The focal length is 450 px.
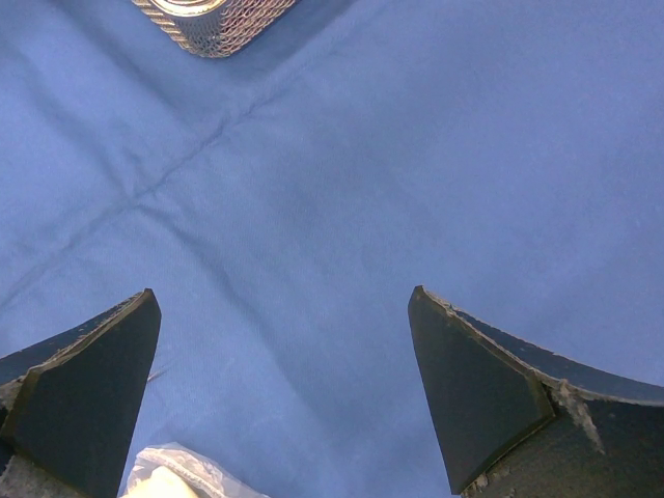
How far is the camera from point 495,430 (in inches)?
3.65

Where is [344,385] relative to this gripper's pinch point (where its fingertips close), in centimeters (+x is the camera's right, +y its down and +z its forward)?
(2.4, 6.6, 12.6)

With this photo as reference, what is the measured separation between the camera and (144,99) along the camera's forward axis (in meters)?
0.288

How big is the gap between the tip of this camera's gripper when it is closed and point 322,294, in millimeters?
134

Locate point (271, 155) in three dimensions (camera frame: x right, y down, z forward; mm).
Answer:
(-40, -61, 291)

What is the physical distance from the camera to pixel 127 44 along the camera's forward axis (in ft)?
0.958

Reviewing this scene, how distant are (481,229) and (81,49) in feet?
0.962

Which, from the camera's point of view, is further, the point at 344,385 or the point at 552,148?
the point at 552,148

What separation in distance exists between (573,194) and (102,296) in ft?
1.012

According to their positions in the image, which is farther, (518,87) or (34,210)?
(518,87)

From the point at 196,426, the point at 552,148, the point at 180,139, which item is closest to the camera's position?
the point at 196,426

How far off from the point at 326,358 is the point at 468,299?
0.096m

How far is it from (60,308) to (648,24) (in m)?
0.435

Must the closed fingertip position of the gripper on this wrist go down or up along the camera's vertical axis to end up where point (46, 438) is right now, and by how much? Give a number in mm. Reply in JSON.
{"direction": "down", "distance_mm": 17}

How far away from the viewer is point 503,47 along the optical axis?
1.040 feet

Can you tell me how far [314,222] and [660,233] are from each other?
8.73 inches

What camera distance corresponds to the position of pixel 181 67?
29.3 cm

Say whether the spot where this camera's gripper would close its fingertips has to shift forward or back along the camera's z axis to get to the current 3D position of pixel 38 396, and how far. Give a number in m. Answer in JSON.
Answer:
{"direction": "back", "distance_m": 0.076}

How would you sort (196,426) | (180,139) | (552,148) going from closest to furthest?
(196,426) → (180,139) → (552,148)

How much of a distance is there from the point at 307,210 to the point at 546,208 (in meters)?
0.154

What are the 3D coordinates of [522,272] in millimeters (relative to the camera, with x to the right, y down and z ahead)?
(119, 15, 296)

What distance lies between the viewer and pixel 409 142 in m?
0.301

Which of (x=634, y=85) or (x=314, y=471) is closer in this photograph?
(x=314, y=471)

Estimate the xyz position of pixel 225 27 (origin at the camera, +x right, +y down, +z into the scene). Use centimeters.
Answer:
(-6.3, -13.0, 25.8)

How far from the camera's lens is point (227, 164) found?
0.942ft

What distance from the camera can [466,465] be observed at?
10.7 cm

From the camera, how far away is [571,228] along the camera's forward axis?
0.993 feet
